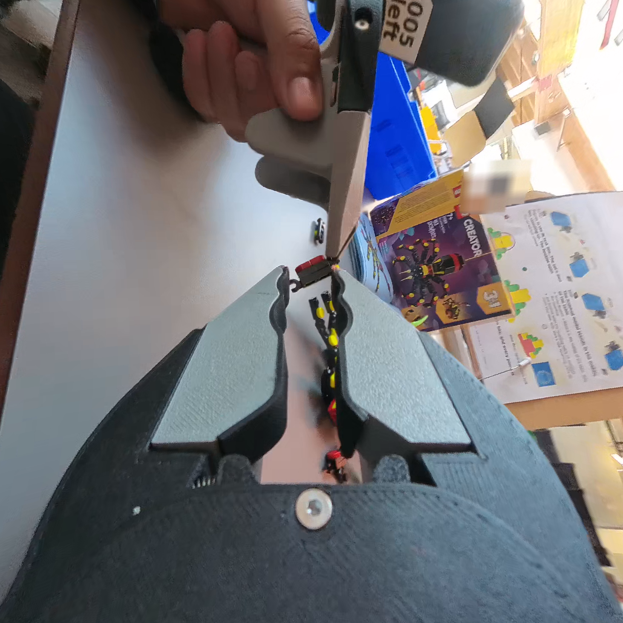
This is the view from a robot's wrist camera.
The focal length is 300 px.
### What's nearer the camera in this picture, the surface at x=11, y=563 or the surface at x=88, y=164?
surface at x=11, y=563

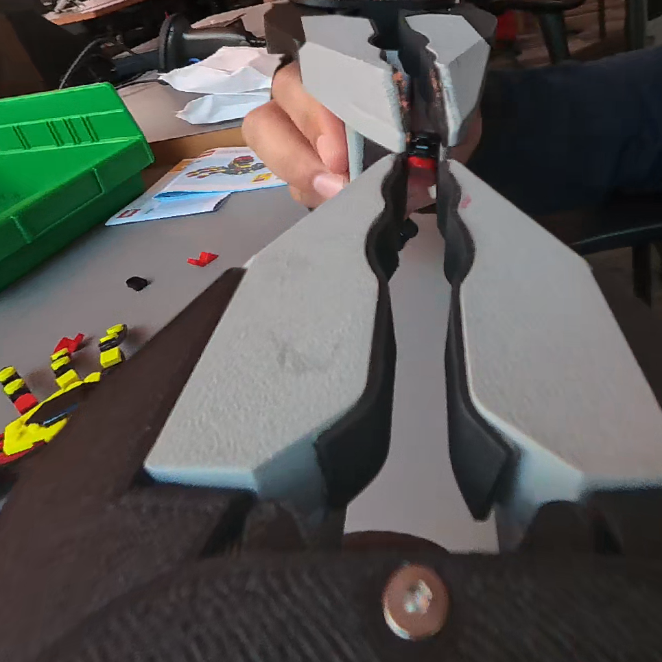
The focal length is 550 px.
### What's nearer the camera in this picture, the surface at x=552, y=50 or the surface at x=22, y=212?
surface at x=22, y=212

